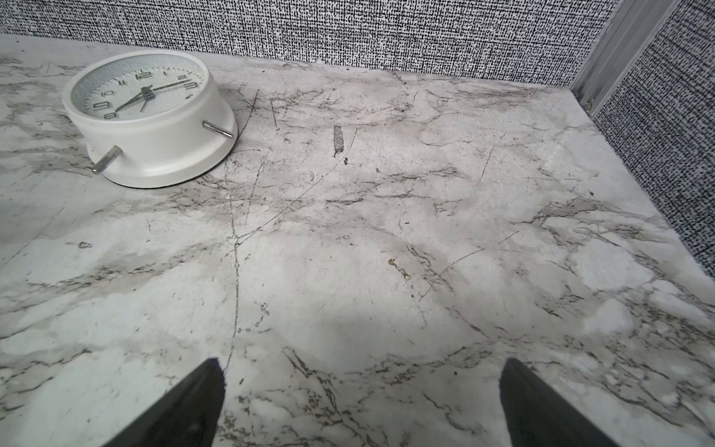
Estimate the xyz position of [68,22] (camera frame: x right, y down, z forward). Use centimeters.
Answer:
(-40.2, -26.2, 39.5)

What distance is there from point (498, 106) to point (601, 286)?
21.5cm

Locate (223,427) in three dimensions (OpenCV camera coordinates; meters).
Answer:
(-0.065, 0.093, 0.143)

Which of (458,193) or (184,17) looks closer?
(458,193)

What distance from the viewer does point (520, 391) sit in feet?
0.274

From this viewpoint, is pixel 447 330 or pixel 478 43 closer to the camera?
pixel 447 330

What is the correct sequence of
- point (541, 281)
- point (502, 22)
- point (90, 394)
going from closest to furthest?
point (90, 394)
point (541, 281)
point (502, 22)

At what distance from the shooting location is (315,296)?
0.183 m

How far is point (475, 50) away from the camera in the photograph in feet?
1.249

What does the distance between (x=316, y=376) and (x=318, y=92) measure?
0.278m

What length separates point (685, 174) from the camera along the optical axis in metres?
0.282

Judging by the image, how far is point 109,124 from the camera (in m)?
0.192

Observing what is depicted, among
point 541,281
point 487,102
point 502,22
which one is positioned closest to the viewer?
point 541,281

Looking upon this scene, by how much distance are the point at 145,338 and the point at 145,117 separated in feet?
0.492

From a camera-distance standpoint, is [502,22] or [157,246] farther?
[502,22]

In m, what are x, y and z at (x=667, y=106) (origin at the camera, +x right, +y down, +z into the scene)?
(0.344, -0.121, 0.302)

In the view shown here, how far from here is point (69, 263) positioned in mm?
190

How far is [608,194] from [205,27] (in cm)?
51.1

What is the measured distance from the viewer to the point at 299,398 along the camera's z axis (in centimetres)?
15.1

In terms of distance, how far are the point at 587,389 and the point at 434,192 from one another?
0.503 ft

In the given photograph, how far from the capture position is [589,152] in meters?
0.282

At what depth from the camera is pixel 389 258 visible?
20.2cm
